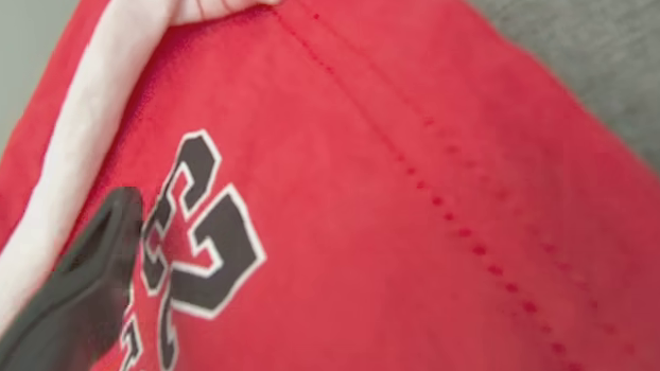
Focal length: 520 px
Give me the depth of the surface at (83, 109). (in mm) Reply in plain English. About 106 millimeters.
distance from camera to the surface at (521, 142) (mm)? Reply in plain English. 71 millimeters.
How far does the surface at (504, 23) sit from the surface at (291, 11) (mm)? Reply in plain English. I'd say 36 millimeters.
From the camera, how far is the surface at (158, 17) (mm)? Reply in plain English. I'd say 100 millimeters.
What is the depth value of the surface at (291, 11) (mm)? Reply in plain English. About 95 millimeters.
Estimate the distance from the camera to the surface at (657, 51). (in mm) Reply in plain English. It's roughly 76 millimeters from the lens.
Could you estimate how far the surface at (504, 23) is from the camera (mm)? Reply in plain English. Around 90 millimeters.
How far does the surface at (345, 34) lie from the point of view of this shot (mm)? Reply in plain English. Looks like 87 millimeters.
